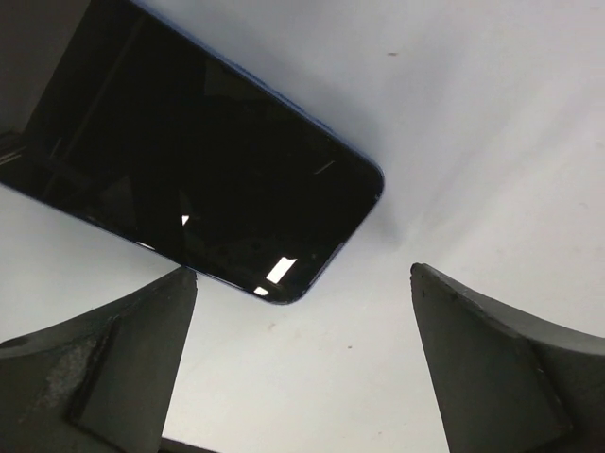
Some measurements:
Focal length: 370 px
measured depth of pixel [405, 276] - 0.17 m
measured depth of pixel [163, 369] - 0.12 m
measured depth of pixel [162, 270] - 0.15 m
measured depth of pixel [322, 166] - 0.13 m
